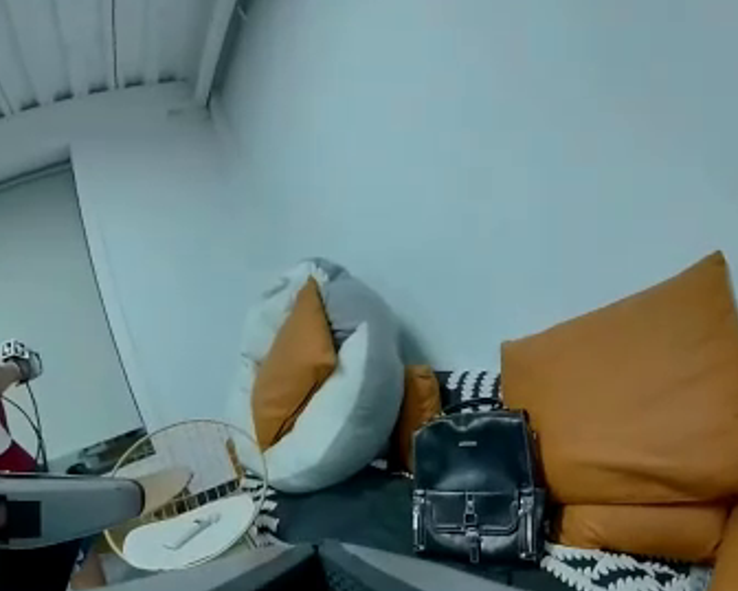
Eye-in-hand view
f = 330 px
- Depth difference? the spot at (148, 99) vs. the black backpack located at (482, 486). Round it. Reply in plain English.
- By about 136 centimeters.
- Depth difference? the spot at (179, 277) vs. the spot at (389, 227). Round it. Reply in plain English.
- By about 71 centimeters.
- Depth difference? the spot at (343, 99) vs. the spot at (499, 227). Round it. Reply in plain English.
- By about 34 centimeters.
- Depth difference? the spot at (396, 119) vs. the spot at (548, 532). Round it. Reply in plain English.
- By about 53 centimeters.
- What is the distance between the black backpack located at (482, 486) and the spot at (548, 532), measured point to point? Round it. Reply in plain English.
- The distance is about 17 centimeters.
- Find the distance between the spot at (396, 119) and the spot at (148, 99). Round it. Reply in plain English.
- About 196 centimeters, straight-line.
